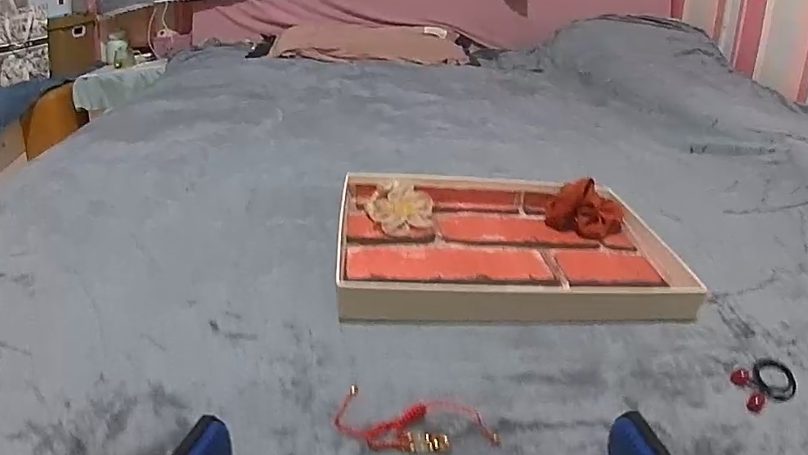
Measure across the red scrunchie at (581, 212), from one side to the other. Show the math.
Actual span ≈ 6.5 cm
Edges: (577, 237), (595, 183)
Span in the image = √((595 - 577)² + (237 - 183)²) = 57 px
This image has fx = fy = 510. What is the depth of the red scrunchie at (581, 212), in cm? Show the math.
Depth = focal length · actual span / span in the image = 510 · 6.5 / 57 = 58.2 cm
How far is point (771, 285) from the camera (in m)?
0.496
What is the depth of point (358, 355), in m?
0.359
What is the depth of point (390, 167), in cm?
69.7
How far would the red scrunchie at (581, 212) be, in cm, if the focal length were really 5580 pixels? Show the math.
Depth = focal length · actual span / span in the image = 5580 · 6.5 / 57 = 636.3 cm
